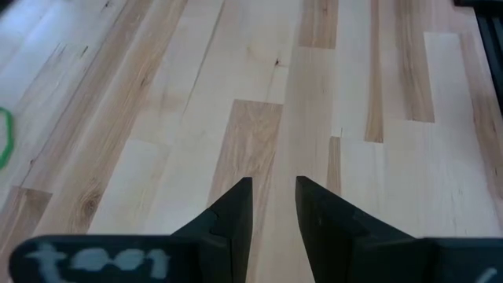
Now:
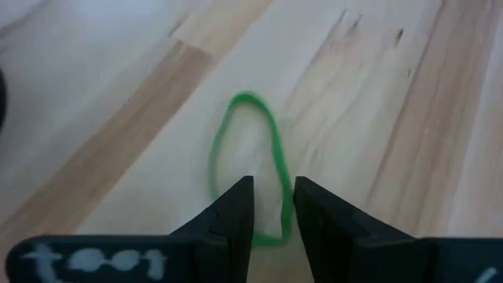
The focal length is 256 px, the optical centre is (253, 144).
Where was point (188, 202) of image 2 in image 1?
out of view
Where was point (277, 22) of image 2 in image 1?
[18, 63]
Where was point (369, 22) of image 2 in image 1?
[70, 47]
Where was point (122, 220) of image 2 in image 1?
out of view
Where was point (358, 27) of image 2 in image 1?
[63, 52]
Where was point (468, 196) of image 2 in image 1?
[96, 118]
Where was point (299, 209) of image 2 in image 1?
on the gripper
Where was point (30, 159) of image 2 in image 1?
out of view
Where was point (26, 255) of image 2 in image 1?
on the gripper
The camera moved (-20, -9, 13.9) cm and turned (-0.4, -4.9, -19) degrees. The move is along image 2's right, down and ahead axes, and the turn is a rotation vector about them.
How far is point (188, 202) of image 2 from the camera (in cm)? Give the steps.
Same point in image 1: out of view, so can't triangulate
Estimated depth ≈ 10.5 cm
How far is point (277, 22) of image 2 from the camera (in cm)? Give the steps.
Same point in image 1: (18, 63)
Lens distortion: small
Without the rotation = (18, 63) rotated by (0.4, 4.9, 19) degrees = (90, 2)
Shift in x = 90 - 277 = -187 px
Pixels from centre = 90 - 253 = -163 px
Depth = (focal length · move right - pixels from centre · move ahead) / shift = (256 · (-20) - (-163) · 13.9) / (-187) = (-5120 - (-2265.7)) / (-187) = -2854.3 / (-187) = 15.3 cm
